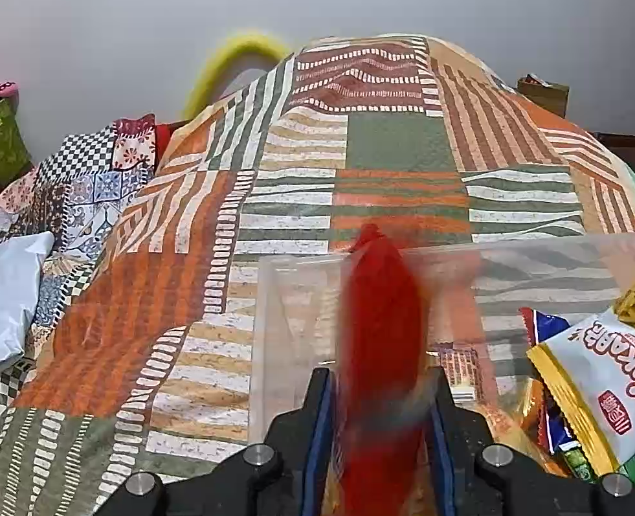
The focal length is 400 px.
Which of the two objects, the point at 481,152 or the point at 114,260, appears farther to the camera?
the point at 481,152

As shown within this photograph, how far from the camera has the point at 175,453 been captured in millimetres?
185

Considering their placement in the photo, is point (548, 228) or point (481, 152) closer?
point (548, 228)

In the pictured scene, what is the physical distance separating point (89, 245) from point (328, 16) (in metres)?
1.078

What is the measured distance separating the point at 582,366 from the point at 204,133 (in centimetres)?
49.2

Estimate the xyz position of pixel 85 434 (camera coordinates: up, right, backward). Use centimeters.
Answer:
(-9.8, -14.0, -18.8)

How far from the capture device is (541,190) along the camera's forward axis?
1.079 feet

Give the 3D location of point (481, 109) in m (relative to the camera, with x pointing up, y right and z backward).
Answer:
(0.187, 0.196, -0.437)

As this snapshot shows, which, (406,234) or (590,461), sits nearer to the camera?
(590,461)

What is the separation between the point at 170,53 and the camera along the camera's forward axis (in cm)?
123.1

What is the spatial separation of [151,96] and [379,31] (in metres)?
0.872

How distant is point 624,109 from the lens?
152.8 centimetres

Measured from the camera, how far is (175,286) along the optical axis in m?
0.296

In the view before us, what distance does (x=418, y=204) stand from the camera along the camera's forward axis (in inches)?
12.88

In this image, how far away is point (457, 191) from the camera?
1.099 feet

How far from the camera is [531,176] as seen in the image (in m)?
0.341

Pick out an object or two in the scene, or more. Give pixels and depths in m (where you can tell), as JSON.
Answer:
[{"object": "patchwork quilt", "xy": [401, 153], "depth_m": 0.386}, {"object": "red snack bag", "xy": [383, 379], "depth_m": 0.091}, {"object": "clear plastic bin", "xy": [278, 327]}]

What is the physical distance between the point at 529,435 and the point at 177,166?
0.454m
